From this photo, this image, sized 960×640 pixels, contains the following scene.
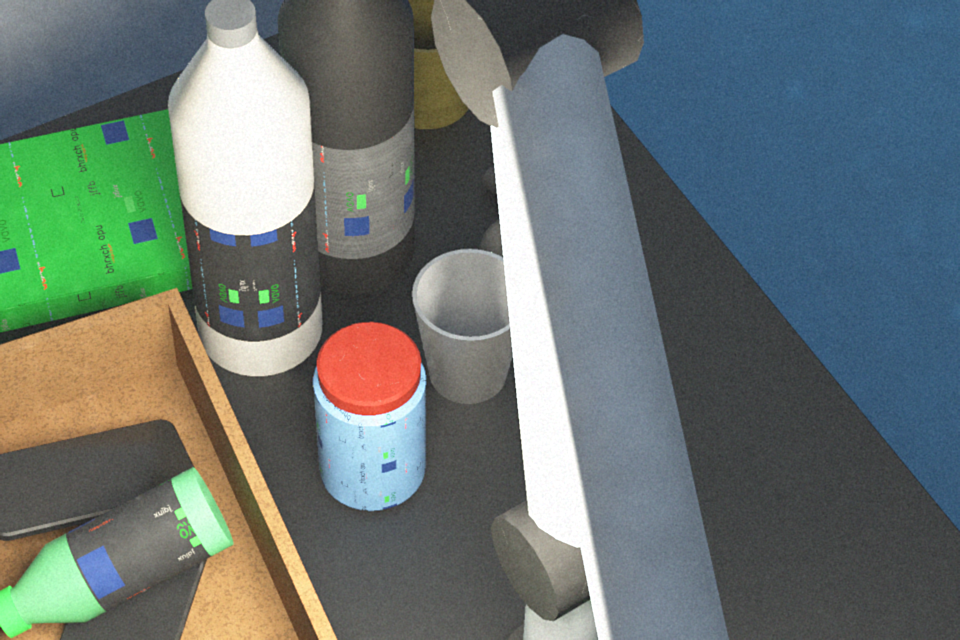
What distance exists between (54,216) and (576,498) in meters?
0.797

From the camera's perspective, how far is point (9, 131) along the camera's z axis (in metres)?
1.991

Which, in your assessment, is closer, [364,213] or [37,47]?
[364,213]

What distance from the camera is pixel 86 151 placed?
163.4cm

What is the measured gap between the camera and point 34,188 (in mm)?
1611

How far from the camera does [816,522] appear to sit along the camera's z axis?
4.859 feet

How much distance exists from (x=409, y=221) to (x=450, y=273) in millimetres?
75

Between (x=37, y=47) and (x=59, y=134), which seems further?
(x=37, y=47)

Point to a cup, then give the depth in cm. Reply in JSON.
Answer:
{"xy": [467, 310], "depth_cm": 153.9}

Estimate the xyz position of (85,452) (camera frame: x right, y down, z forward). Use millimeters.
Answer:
(-263, 88, 1473)

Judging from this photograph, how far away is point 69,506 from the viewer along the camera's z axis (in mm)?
1438

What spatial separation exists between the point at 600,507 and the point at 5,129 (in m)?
1.230

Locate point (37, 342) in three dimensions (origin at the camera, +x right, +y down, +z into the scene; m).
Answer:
(-0.293, 0.015, 1.465)

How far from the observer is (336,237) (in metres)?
1.541

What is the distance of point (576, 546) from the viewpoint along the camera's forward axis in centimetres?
121.5

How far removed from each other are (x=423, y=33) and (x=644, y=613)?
917 mm

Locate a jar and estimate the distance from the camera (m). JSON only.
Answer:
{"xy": [370, 415], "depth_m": 1.389}

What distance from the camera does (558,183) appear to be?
93.9 cm

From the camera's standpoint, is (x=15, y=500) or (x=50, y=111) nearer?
(x=15, y=500)
